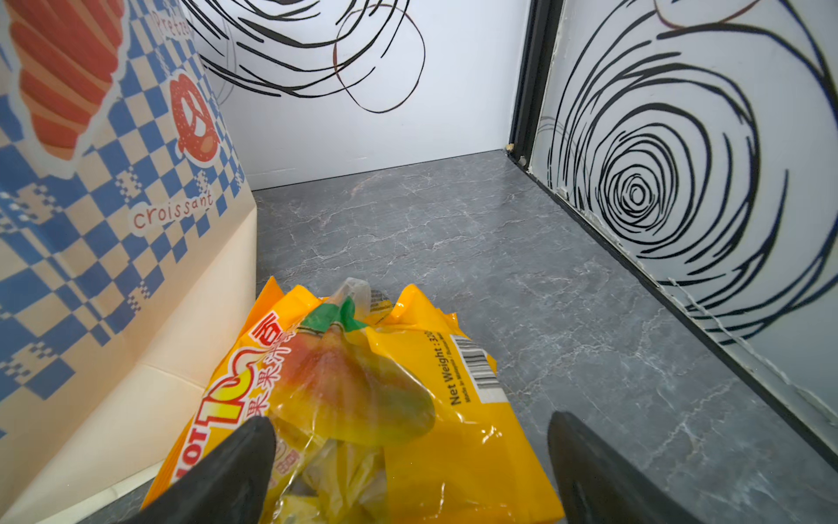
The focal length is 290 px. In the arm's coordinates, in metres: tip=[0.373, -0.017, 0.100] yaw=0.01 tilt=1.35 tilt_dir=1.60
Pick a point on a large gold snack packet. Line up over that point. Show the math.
Large gold snack packet: at (376, 390)
Spot straight below the gripper: (411, 464)
Error right in the picture ~ -0.015 m
Error up in the picture ~ 0.024 m
Picture right, in the arm's axes = (cos(yaw), sin(yaw)) = (cos(0.01), sin(0.01)) = (1.000, 0.010)
Picture up, in the arm's axes = (-sin(yaw), cos(yaw)) = (-0.010, 1.000)
Move = error right * picture right + error up * picture up = -0.015 * (1.000, 0.010) + 0.024 * (-0.010, 1.000) = (-0.015, 0.024) m
Target = tip + move = (0.373, -0.017) + (-0.015, 0.024) = (0.358, 0.007) m
Length of the move = sqrt((-0.015)**2 + 0.024**2) = 0.028 m
Lined up already (within 0.02 m)? 0.028 >= 0.02, so no
